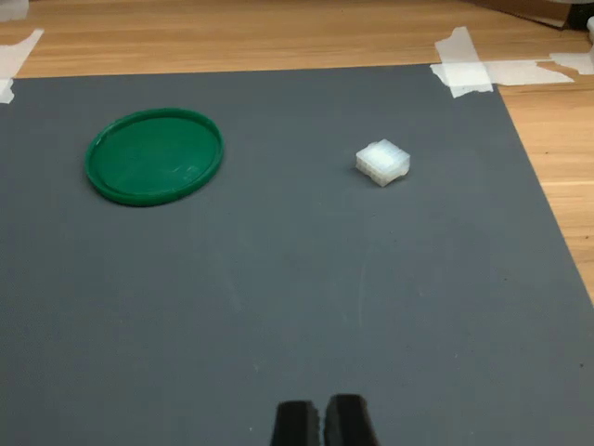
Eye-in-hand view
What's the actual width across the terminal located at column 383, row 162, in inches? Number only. 1
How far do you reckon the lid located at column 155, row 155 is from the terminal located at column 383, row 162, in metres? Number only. 0.15
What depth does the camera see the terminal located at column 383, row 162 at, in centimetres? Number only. 35
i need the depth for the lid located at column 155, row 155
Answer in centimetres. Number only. 37
